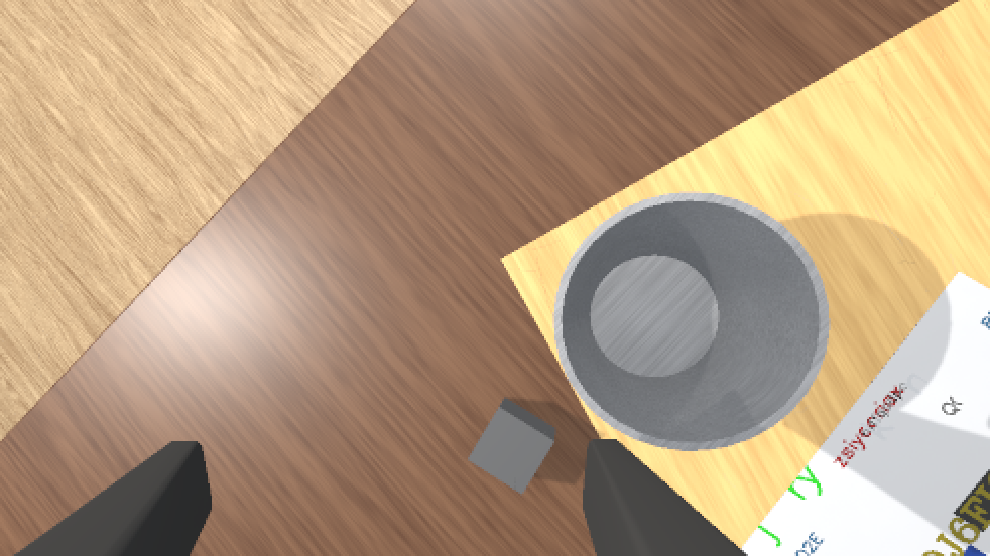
Hand cam up/down from the gripper axis for the spot at 551,480 ... Down.
wrist-cam end effector alignment to the spot at 490,144 ... 1.4 inches to the right / 1.5 inches up.
the spot at 551,480 offset left or right of the jaws ... 2.6 inches to the right.
axial distance tip to the cup at pixel 690,321 ... 6.2 inches.
lateral gap from the fingertips to the cup at pixel 690,321 ... 5.0 inches to the right.
